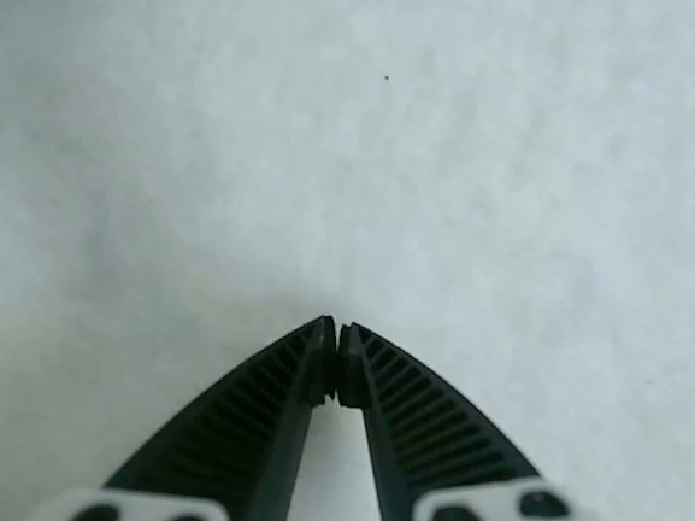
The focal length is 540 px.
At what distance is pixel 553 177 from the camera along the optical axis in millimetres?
136

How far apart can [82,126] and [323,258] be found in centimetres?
7.1

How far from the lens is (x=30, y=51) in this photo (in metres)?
0.146

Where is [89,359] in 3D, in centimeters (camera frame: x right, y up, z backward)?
(-6.4, -2.5, -13.8)

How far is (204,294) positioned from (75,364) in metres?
0.036

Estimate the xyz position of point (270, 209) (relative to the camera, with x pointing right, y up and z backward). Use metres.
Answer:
(-0.020, 0.013, -0.139)

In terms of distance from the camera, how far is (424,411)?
0.097 metres

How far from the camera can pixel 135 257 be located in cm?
14.0

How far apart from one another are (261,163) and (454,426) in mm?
82

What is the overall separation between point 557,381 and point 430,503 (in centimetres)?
7.0

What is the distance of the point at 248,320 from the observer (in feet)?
0.448

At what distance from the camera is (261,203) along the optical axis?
0.457ft

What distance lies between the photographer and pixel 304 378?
107 millimetres

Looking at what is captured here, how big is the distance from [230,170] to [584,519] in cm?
10.9

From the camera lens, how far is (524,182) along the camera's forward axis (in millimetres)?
137

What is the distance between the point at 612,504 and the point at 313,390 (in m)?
0.079

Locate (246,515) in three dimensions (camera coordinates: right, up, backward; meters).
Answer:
(-0.014, -0.035, -0.076)

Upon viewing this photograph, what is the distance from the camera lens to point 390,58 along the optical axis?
0.142m
